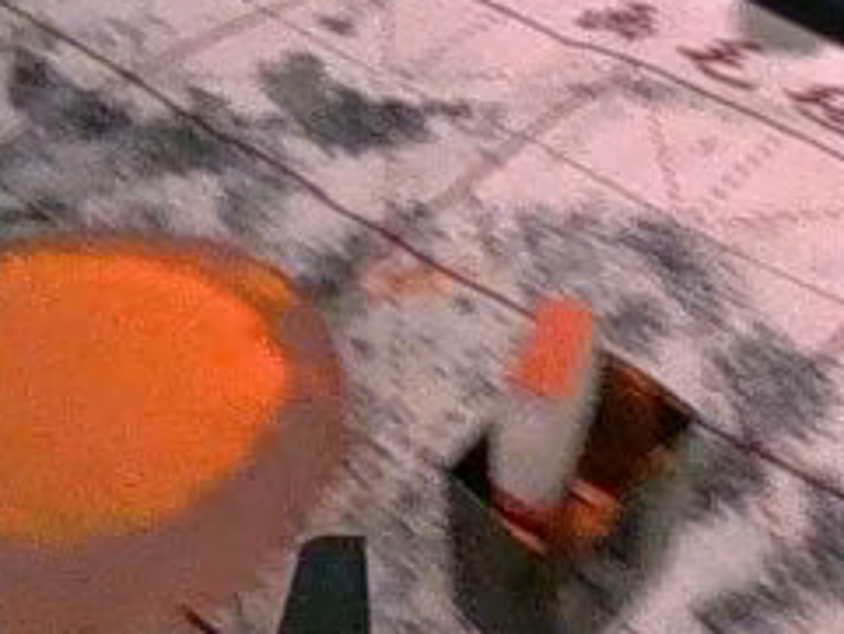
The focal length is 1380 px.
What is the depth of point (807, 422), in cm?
28.8
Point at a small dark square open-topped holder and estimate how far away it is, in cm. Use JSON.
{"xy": [541, 600], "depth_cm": 21.9}
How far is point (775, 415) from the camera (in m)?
0.290
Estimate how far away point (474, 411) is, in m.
0.287
